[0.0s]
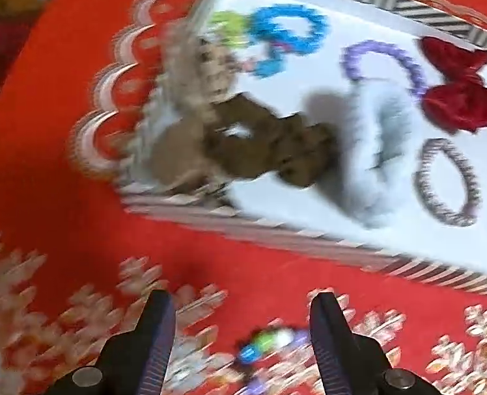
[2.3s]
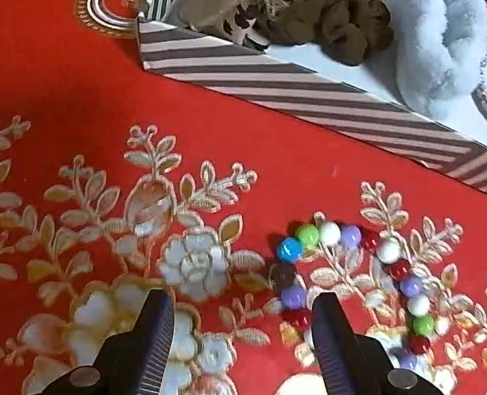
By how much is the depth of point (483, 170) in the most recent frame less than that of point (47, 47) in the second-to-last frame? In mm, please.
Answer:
119 millimetres
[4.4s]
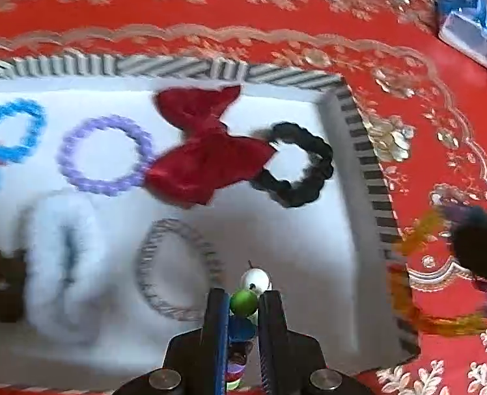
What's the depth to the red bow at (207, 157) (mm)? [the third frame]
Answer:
264 millimetres
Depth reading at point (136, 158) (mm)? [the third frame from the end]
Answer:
204 millimetres
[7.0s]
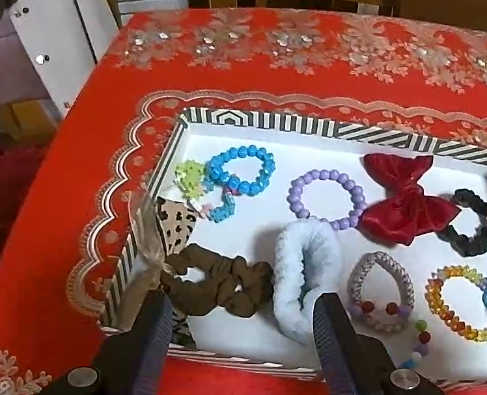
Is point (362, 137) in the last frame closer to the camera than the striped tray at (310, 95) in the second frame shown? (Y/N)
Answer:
N
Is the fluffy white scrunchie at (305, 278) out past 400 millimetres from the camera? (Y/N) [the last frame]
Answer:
N
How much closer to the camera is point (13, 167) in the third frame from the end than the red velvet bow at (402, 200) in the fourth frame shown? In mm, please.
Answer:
174 millimetres
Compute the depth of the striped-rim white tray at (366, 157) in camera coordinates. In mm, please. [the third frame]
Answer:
282 millimetres
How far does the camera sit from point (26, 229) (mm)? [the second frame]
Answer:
146 millimetres
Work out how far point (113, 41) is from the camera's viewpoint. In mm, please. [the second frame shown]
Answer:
178 millimetres
